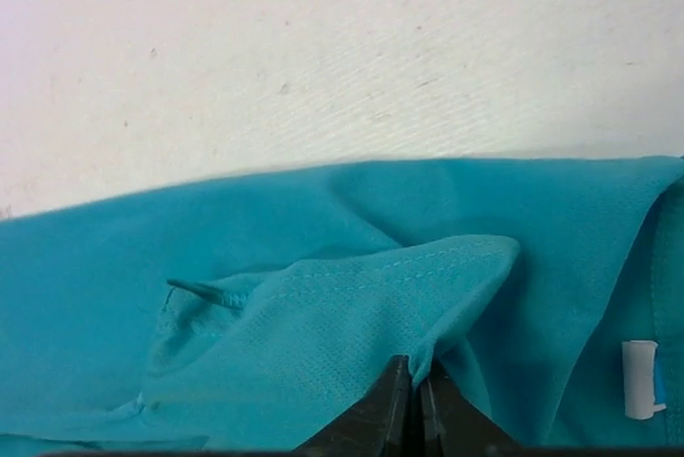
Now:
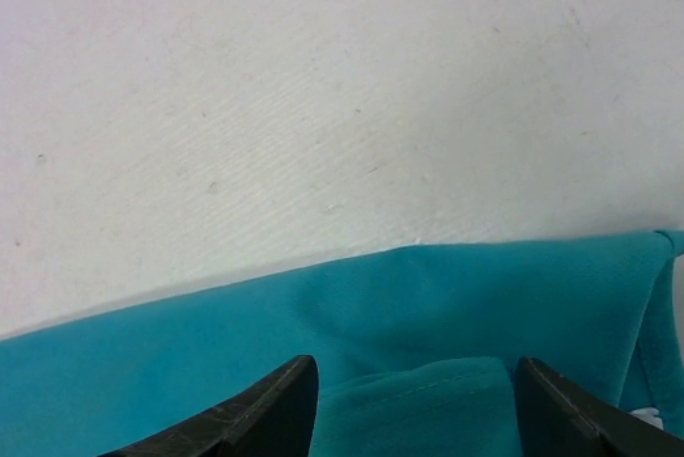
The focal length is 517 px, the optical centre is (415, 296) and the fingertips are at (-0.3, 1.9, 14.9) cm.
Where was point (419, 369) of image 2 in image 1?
[425, 244]
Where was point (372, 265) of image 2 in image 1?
[404, 167]
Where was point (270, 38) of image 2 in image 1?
out of view
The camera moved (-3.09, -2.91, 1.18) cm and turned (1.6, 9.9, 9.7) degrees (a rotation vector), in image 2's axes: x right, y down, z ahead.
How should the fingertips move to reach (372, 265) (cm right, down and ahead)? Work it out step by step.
In image 1: (404, 167)
Lens distortion: small
With the camera's turn undone = (404, 167) rotated by (-1.6, -9.9, -9.7) degrees = (293, 191)
Parallax in x = 293 - 372 = -79 px
Pixels from centre = 293 - 415 = -122 px
Depth = (focal length × move right - pixels from centre × move ahead) / parallax = (517 × (-3.09) - (-122) × 1.18) / (-79) = (-1597.53 - (-143.96)) / (-79) = -1453.57 / (-79) = 18.4 cm
Right of the camera = (x - centre x) × depth / focal length = (372 - 415) × 18.4 / 517 = -1.5 cm
Down from the camera = (y - centre y) × depth / focal length = (265 - 296) × 18.4 / 517 = -1.1 cm
From the fingertips = (right, down, depth) - fingertips = (-1.5, -1.1, 18.4) - (-0.3, 1.9, 14.9) = (-1.2, -3.0, 3.5) cm
If I closed now, would that point be between the fingertips? no
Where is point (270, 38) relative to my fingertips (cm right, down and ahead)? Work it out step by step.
In image 1: out of view, so can't triangulate
Depth by eye ≈ 20.4 cm
Right of the camera = (x - centre x) × depth / focal length = (270 - 415) × 20.4 / 517 = -5.7 cm
Down from the camera = (y - centre y) × depth / focal length = (38 - 296) × 20.4 / 517 = -10.2 cm
From the fingertips = (right, down, depth) - fingertips = (-5.7, -10.2, 20.4) - (-0.3, 1.9, 14.9) = (-5.4, -12.1, 5.5) cm
If I closed now, would that point be between the fingertips? no
